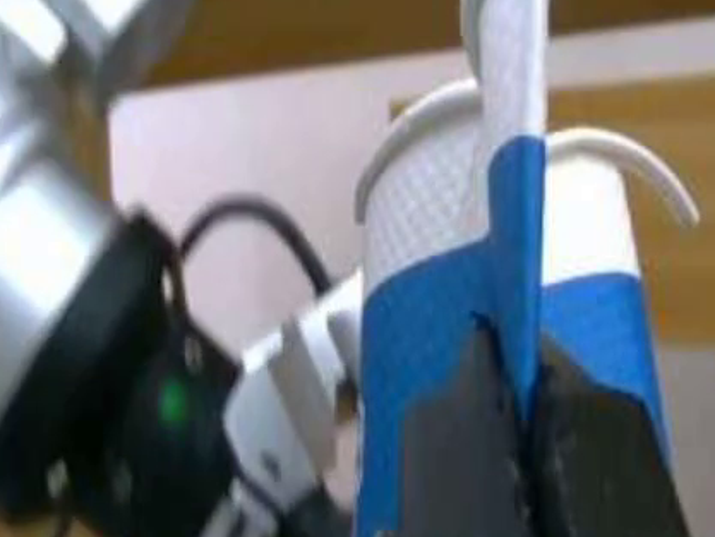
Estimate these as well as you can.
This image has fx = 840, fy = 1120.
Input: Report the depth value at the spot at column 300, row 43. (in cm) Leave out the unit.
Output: 85.7
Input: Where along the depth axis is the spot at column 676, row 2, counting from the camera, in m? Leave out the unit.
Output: 0.652
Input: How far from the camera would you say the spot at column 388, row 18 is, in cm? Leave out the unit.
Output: 79.6
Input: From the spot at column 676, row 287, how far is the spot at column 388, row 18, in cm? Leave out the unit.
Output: 48.3
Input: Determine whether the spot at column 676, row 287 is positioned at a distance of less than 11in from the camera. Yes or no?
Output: No
